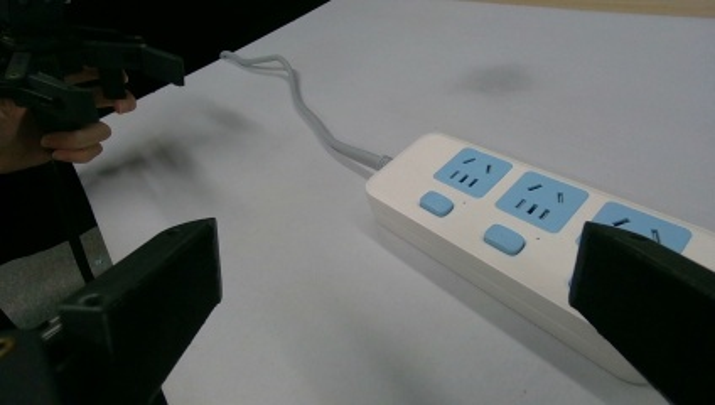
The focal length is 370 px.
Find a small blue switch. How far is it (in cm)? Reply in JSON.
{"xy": [503, 238], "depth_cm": 17.6}
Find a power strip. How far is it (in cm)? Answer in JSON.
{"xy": [488, 211], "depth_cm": 19.1}
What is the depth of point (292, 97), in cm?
40.7
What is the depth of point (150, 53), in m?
0.320
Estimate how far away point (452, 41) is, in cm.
40.8
